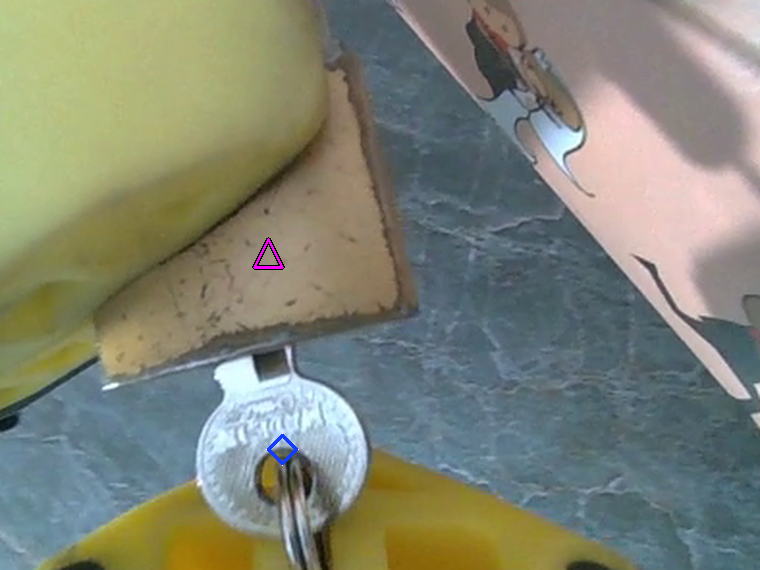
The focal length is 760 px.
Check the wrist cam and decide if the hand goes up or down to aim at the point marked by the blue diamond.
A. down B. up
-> B. up
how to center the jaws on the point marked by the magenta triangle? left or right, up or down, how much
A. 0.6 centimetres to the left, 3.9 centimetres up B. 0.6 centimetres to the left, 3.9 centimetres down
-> A. 0.6 centimetres to the left, 3.9 centimetres up
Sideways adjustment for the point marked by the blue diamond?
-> 0.5 centimetres to the left
